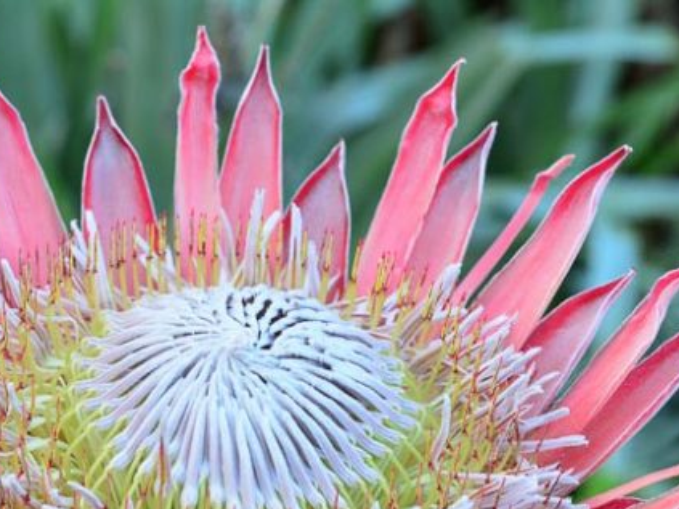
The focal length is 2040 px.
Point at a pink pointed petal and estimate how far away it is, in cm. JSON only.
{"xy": [196, 154], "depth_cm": 40.7}
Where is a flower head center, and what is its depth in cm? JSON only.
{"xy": [246, 397], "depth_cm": 37.2}
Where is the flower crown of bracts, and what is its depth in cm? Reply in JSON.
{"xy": [222, 440], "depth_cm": 36.7}
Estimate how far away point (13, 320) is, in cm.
38.9
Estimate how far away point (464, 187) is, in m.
0.40
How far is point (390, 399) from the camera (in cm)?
38.2
